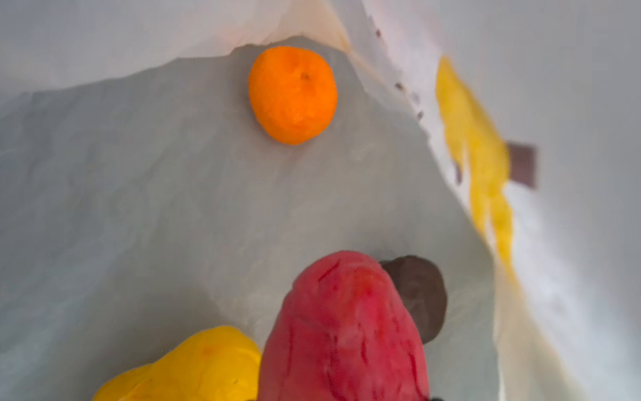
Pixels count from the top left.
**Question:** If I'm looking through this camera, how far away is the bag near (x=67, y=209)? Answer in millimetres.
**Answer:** ~195 millimetres

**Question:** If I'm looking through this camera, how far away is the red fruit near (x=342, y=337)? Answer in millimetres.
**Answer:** ~77 millimetres

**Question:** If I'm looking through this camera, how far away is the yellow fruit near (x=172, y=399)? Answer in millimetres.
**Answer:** ~150 millimetres

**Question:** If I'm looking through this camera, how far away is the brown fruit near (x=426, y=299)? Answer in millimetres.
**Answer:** ~213 millimetres

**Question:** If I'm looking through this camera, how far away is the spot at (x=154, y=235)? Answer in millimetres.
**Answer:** ~206 millimetres

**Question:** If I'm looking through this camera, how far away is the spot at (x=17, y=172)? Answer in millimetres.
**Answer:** ~191 millimetres

